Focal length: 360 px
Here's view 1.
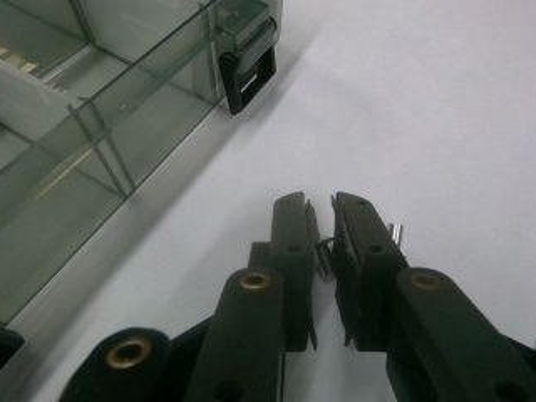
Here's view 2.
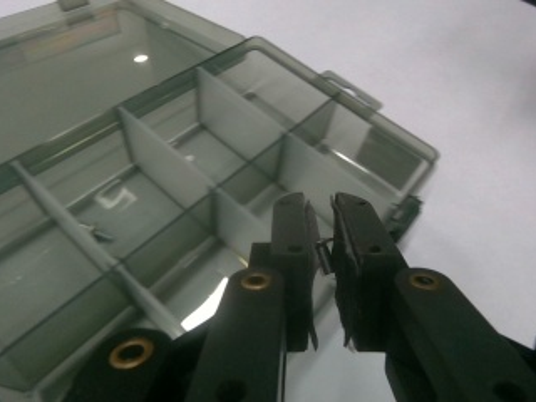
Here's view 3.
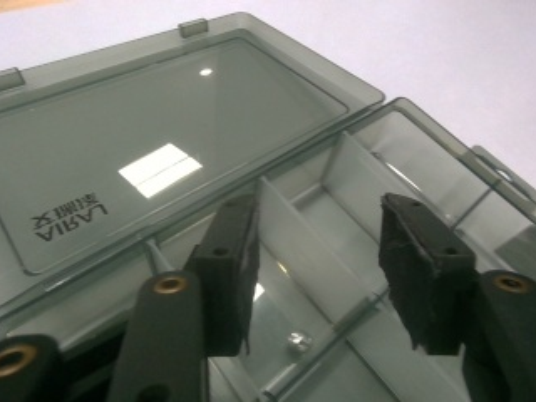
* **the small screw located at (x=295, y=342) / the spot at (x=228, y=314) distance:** 8.8 cm.
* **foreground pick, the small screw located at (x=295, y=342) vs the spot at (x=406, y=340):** The spot at (x=406, y=340).
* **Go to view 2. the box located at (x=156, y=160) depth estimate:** 17.8 cm.
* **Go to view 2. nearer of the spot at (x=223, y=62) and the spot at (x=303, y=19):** The spot at (x=223, y=62).
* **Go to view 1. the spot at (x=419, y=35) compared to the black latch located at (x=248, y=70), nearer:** The black latch located at (x=248, y=70).
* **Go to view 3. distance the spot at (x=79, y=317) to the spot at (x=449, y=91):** 27.6 cm.
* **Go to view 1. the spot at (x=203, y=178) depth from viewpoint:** 12.5 cm.
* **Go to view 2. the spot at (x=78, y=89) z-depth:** 22.7 cm.
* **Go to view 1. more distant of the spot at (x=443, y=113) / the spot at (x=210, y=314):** The spot at (x=443, y=113).
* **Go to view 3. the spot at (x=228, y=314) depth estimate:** 7.4 cm.
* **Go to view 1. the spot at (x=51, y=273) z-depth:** 10.4 cm.
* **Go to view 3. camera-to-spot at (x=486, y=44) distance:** 31.5 cm.
